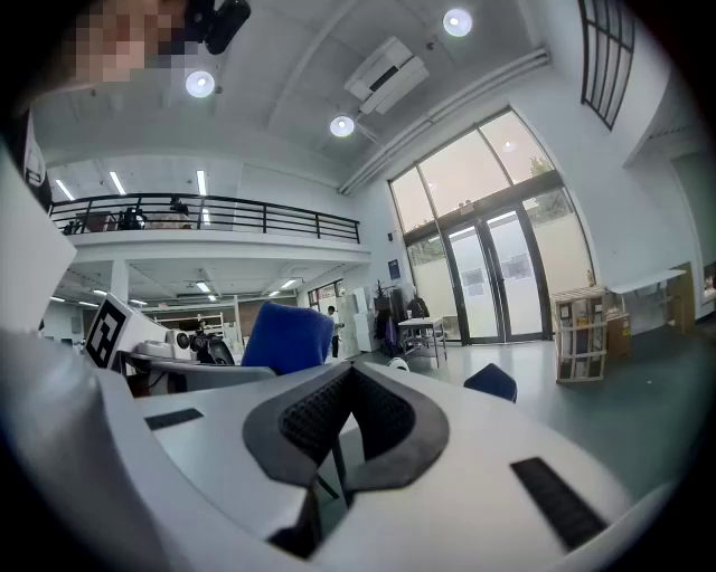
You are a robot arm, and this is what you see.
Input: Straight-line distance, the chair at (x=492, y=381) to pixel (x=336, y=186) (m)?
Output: 5.33 m.
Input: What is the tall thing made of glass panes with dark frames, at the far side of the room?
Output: Double entrance doors with windows
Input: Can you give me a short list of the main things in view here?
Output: Gripper, chairs, tables, glass doors, wooden crate, balcony railing, ceiling lights
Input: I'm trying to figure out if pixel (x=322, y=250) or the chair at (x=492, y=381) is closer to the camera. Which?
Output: The chair at (x=492, y=381).
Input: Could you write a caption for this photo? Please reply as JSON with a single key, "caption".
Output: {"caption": "A gripper's view of a bright, high-ceilinged workspace with a balcony"}
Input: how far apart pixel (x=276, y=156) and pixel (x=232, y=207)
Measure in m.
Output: 1.88 m.
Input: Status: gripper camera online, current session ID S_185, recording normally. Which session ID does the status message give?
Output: S_185
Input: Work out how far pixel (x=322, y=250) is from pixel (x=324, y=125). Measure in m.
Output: 3.29 m.
